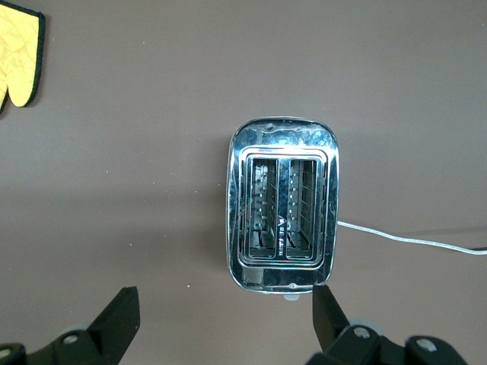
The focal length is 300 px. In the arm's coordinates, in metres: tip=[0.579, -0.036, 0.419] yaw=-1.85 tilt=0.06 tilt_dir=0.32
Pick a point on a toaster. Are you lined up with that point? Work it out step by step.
Toaster: at (281, 206)
Spot straight below the gripper: (242, 215)
Offset right in the image ≈ 0.055 m
Offset up in the image ≈ 0.012 m
Image right, in the arm's axes = (cos(yaw), sin(yaw)) = (cos(-1.85), sin(-1.85)) = (-0.276, -0.961)
Image up, in the arm's axes = (-sin(yaw), cos(yaw)) = (0.961, -0.276)
Move = offset right × image right + offset up × image up = 0.055 × (-0.276, -0.961) + 0.012 × (0.961, -0.276) = (-0.004, -0.056) m
New position = tip + move = (0.579, -0.036) + (-0.004, -0.056) = (0.575, -0.092) m
Distance to move = √((-0.004)² + (-0.056)²) = 0.056 m
Lined up (within 0.02 m)? 0.056 ≥ 0.02, so no
